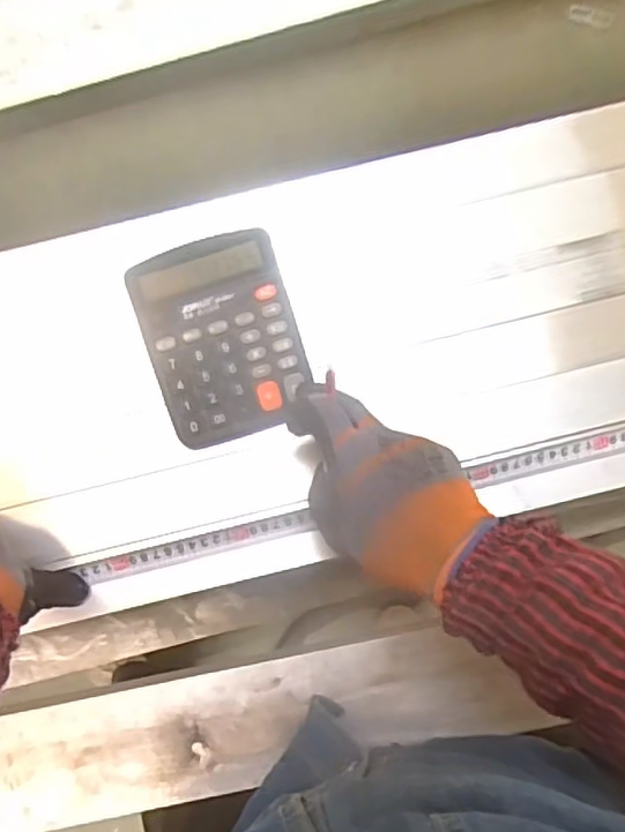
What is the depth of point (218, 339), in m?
0.539
